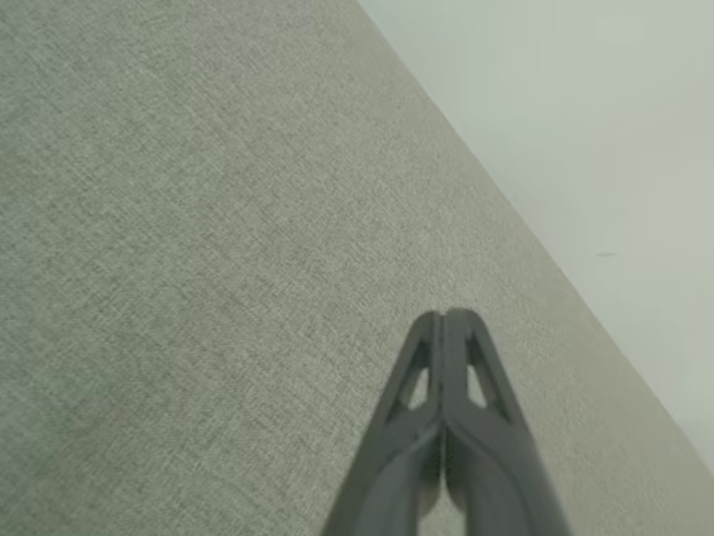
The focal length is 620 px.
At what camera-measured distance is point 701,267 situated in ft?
2.087

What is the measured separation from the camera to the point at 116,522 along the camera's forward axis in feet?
0.556

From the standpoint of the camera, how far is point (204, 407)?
0.203m

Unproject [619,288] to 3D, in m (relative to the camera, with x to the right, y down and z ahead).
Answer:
(0.300, 0.023, 0.670)

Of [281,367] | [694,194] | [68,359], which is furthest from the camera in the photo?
[694,194]

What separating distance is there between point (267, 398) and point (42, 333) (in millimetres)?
75

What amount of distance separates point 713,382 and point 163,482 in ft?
2.353

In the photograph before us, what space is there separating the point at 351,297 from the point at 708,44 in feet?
1.529

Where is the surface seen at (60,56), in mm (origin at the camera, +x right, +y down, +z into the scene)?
(-107, -77, 241)

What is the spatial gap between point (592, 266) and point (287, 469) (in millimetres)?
542

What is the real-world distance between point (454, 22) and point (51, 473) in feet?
1.761

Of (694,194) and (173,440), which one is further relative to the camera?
(694,194)

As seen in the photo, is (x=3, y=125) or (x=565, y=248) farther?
(x=565, y=248)

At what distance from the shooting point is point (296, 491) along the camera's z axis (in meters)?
0.210

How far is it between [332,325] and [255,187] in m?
0.069

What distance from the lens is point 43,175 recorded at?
0.681 ft

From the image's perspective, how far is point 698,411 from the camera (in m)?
0.720

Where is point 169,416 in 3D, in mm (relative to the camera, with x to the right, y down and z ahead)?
(-57, 46, 194)

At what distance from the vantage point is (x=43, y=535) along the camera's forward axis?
6.20 inches

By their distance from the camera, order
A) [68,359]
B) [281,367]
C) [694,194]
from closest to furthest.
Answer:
[68,359], [281,367], [694,194]

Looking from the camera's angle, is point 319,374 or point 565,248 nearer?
point 319,374

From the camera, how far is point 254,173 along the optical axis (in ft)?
0.932

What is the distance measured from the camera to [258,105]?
31.8 centimetres
